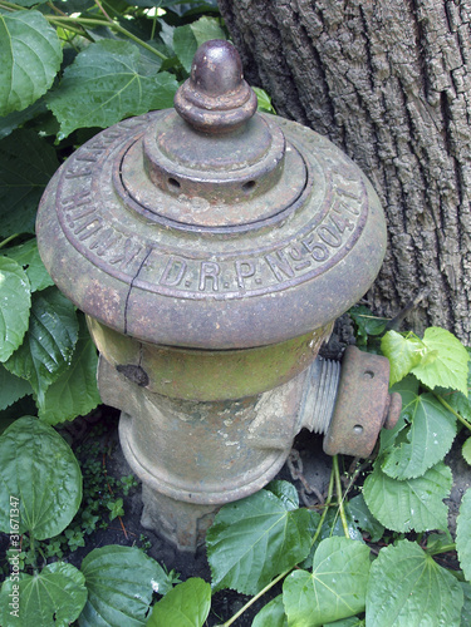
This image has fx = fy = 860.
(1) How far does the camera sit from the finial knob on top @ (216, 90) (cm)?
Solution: 74.1cm
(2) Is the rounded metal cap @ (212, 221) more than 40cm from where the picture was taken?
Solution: yes
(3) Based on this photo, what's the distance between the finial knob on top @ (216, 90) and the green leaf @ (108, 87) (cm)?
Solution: 29.7cm
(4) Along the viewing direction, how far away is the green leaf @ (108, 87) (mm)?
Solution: 997mm
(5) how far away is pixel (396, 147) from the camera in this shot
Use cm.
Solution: 97.6cm
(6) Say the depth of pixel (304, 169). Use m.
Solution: 0.815m
